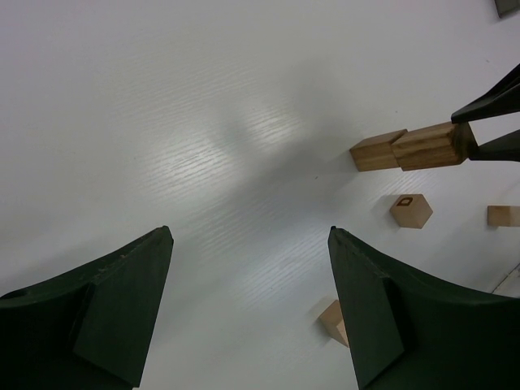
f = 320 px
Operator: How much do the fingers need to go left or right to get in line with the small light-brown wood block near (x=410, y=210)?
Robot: right 7.0 inches
